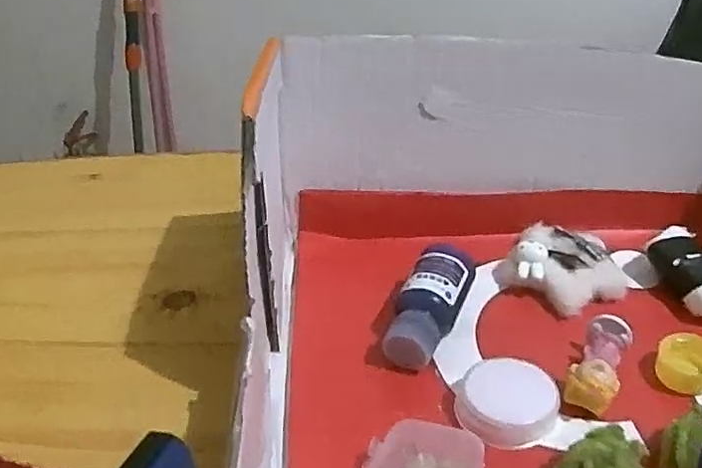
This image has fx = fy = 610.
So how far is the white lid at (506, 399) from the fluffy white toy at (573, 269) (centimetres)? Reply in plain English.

roughly 10.1 cm

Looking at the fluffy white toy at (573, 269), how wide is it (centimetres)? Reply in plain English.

About 6.2 cm.

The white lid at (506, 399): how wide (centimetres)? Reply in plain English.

The white lid at (506, 399): about 4.0 cm.

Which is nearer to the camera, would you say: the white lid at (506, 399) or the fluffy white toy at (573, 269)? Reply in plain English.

That's the white lid.

